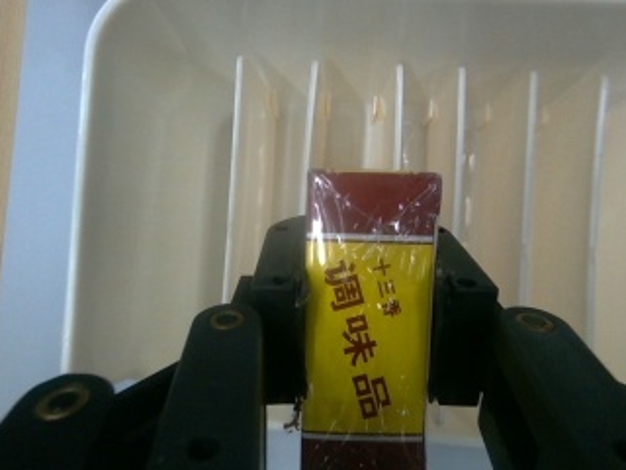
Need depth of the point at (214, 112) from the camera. 21.1 cm
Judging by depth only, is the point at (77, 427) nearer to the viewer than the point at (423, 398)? yes
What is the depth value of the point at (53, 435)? 5.2 cm
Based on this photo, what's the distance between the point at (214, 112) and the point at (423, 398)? 17.3 cm
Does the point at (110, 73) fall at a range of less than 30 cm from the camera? yes
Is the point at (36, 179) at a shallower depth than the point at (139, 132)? no
